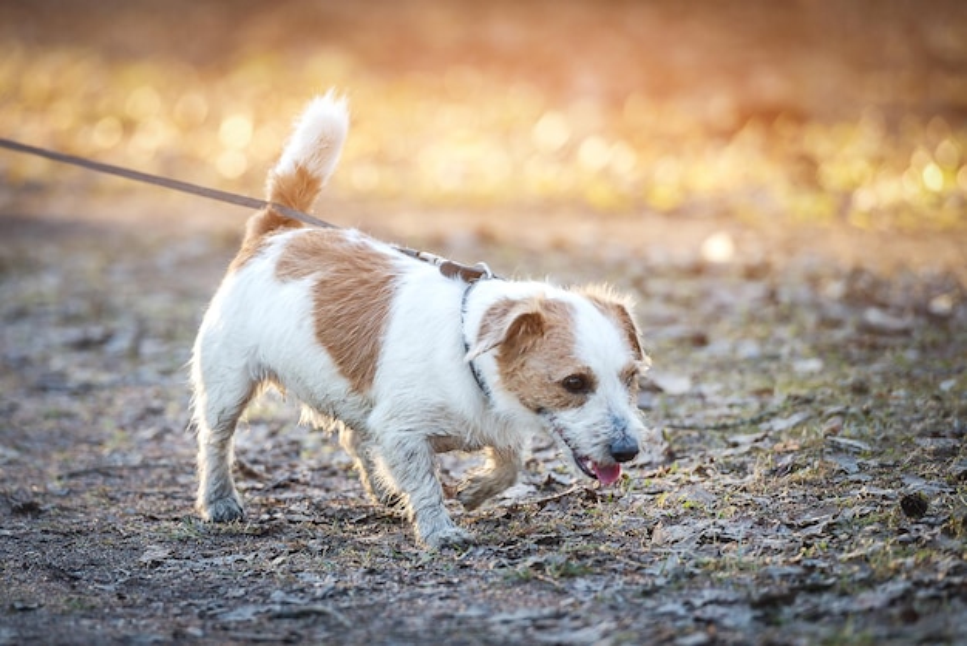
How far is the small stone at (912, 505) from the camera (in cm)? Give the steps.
Edges: (899, 505), (928, 505)
Real span ≈ 10.5 cm
Span in the image = 928 - 899 = 29 px
Focal length ≈ 1190 px
Distance from the camera = focal length · real span / span in the image = 1190 · 10.5 / 29 = 430.9 cm
